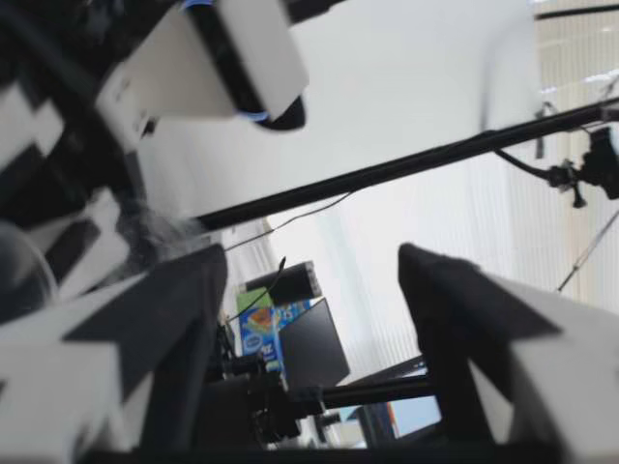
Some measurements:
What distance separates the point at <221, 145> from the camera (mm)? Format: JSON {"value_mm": 864}
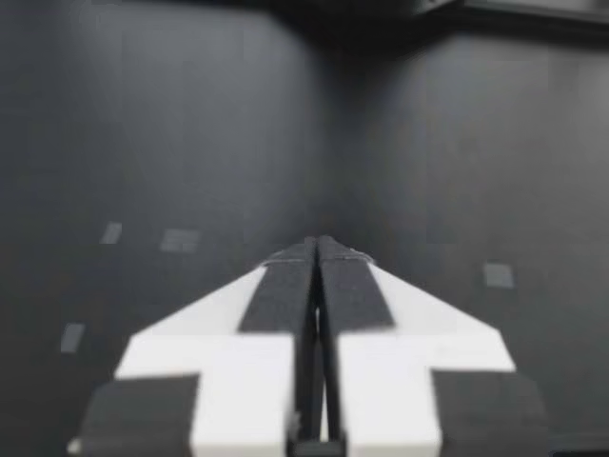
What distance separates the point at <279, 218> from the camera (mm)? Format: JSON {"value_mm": 427}
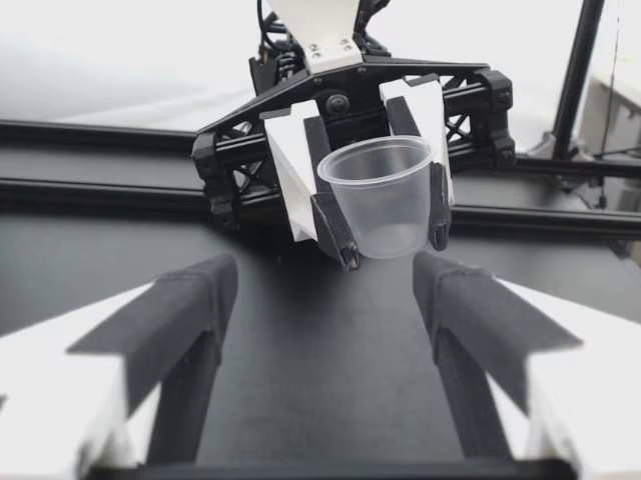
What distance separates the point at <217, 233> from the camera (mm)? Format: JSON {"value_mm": 586}
